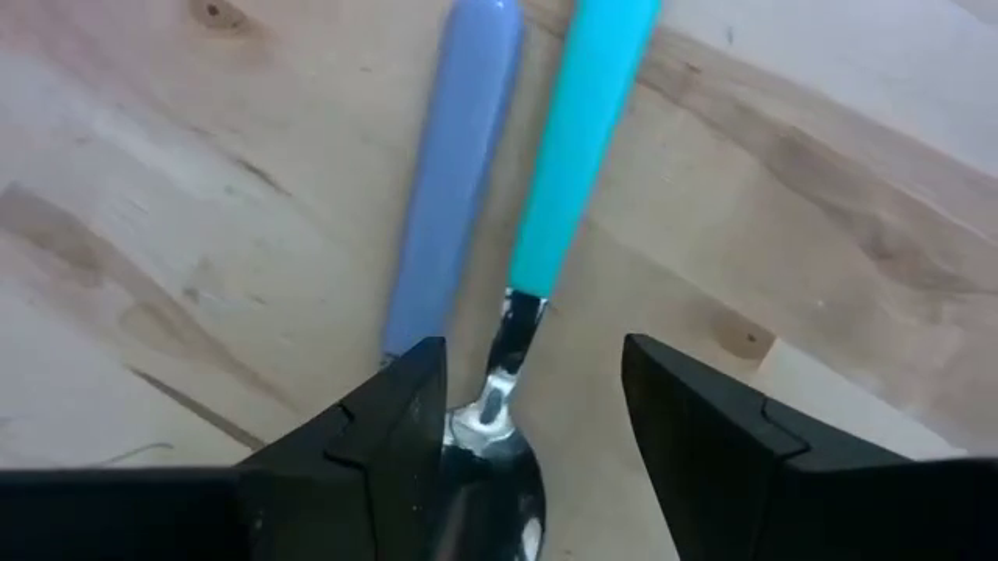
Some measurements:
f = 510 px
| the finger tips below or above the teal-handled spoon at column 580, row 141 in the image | below |
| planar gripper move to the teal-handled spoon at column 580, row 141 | 0.007 m to the right / 0.045 m up |
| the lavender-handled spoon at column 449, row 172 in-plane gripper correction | 0.023 m to the left / 0.037 m up |
